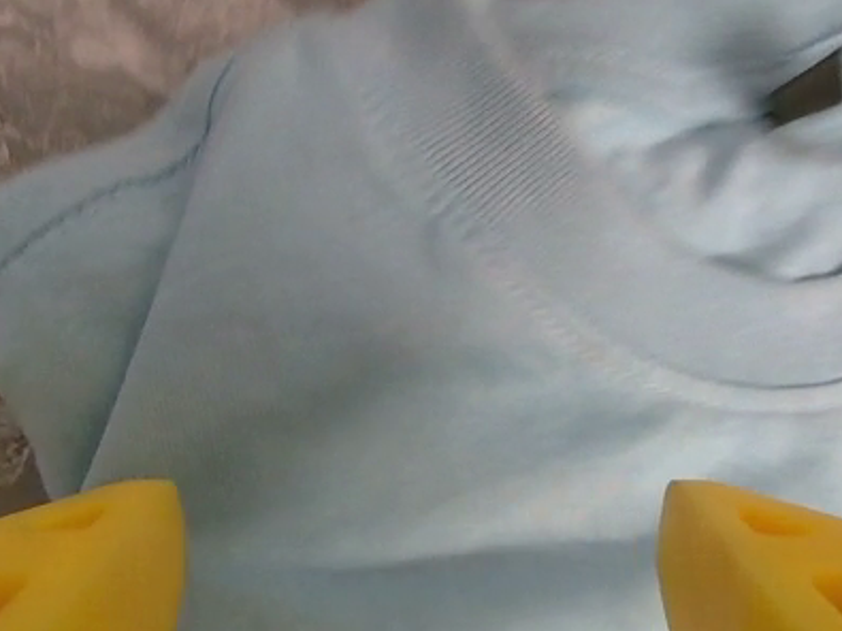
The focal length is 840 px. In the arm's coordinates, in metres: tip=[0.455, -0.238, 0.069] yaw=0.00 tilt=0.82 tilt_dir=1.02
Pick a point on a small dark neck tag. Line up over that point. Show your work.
Small dark neck tag: pixel (817, 90)
Spot straight below the gripper: (303, 499)
Gap right in the picture ≈ 0.106 m
Gap up in the picture ≈ 0.078 m
Picture right, in the arm's axes = (cos(yaw), sin(yaw)) = (cos(0.00), sin(0.00)) = (1.000, 0.000)
Picture up, in the arm's axes = (-sin(yaw), cos(yaw)) = (0.000, 1.000)
Move = gap right × picture right + gap up × picture up = 0.106 × (1.000, 0.000) + 0.078 × (0.000, 1.000) = (0.106, 0.078) m
New position = tip + move = (0.455, -0.238) + (0.106, 0.078) = (0.561, -0.160) m
Length of the move = √(0.106² + 0.078²) = 0.132 m
Lined up before the move (within 0.02 m)? 0.132 ≥ 0.02, so no
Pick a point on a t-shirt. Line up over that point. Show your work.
T-shirt: pixel (463, 265)
Spot straight below the gripper: (303, 499)
Gap right in the picture ≈ 0.023 m
Gap up in the picture ≈ 0.036 m
Picture right, in the arm's axes = (cos(yaw), sin(yaw)) = (cos(0.00), sin(0.00)) = (1.000, 0.000)
Picture up, in the arm's axes = (-sin(yaw), cos(yaw)) = (0.000, 1.000)
Move = gap right × picture right + gap up × picture up = 0.023 × (1.000, 0.000) + 0.036 × (0.000, 1.000) = (0.023, 0.036) m
New position = tip + move = (0.455, -0.238) + (0.023, 0.036) = (0.478, -0.202) m
Length of the move = √(0.023² + 0.036²) = 0.043 m
Lined up before the move (within 0.02 m)? 0.043 ≥ 0.02, so no
